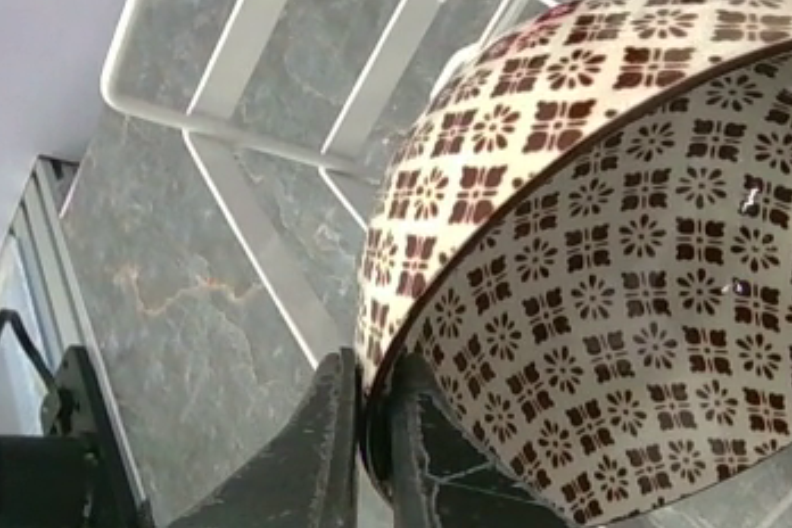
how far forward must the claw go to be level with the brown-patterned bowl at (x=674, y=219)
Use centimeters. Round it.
4 cm
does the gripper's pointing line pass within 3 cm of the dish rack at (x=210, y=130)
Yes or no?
no
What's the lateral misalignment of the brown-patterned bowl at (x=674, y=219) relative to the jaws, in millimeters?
60 mm right
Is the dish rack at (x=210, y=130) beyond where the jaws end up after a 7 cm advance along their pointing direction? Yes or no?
yes
